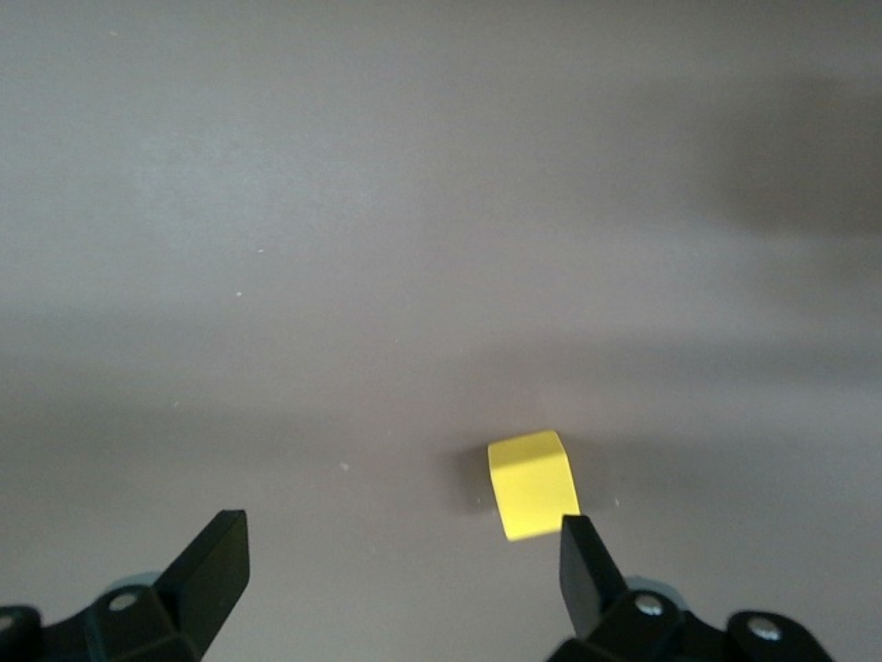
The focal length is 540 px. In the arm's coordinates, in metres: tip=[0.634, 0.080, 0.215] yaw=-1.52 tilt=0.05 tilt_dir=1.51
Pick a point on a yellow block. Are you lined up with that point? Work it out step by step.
Yellow block: at (531, 475)
Spot straight below the gripper: (442, 383)
Offset right in the picture: about 0.057 m
Offset up in the picture: about -0.049 m
Picture right, in the arm's axes = (cos(yaw), sin(yaw)) = (cos(-1.52), sin(-1.52)) = (0.051, -0.999)
Picture up, in the arm's axes = (-sin(yaw), cos(yaw)) = (0.999, 0.051)
Move = offset right * picture right + offset up * picture up = 0.057 * (0.051, -0.999) + (-0.049) * (0.999, 0.051) = (-0.046, -0.059) m
Target = tip + move = (0.634, 0.080) + (-0.046, -0.059) = (0.588, 0.021) m
Distance to move = sqrt((-0.046)^2 + (-0.059)^2) = 0.075 m
Lined up (within 0.02 m)? 0.075 >= 0.02, so no
